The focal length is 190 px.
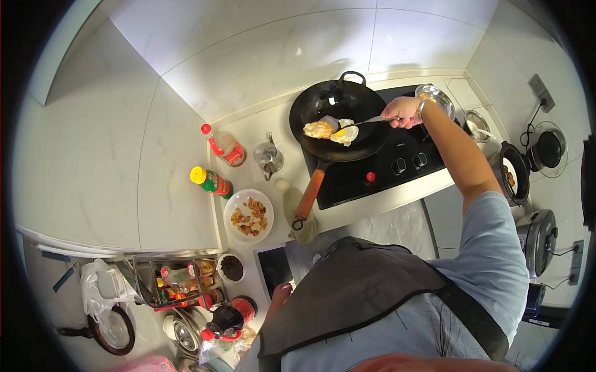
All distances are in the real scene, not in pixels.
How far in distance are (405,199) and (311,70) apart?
64.5cm

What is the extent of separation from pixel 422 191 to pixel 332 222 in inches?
15.90

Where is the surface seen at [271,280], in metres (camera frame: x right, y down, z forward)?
(-0.266, 0.743, 1.325)

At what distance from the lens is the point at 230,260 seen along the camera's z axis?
645 mm

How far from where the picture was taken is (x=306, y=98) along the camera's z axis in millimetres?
650

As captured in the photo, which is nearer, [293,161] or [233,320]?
[233,320]

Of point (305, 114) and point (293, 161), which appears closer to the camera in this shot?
point (305, 114)

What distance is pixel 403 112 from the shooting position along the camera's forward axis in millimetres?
389

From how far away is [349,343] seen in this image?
0.17 meters

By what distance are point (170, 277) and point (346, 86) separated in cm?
103.2

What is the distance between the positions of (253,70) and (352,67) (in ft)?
1.39

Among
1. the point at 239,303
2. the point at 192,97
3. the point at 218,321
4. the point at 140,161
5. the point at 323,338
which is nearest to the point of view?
the point at 323,338

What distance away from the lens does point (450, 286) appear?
167 millimetres

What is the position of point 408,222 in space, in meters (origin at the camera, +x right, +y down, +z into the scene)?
(0.831, 0.312, 1.368)

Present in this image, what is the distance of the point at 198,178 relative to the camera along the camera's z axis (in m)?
0.54

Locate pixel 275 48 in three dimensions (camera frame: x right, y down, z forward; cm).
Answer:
(-10.8, -48.8, 55.8)

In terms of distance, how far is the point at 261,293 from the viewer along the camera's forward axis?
2.095ft

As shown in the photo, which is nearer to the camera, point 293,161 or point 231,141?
point 231,141

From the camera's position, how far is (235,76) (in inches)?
25.06

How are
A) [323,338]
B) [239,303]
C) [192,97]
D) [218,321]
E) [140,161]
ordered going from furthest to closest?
[192,97], [239,303], [218,321], [140,161], [323,338]

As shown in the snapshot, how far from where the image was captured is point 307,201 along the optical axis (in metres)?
0.48

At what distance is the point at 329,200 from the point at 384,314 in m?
0.81

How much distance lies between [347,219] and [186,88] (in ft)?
2.73
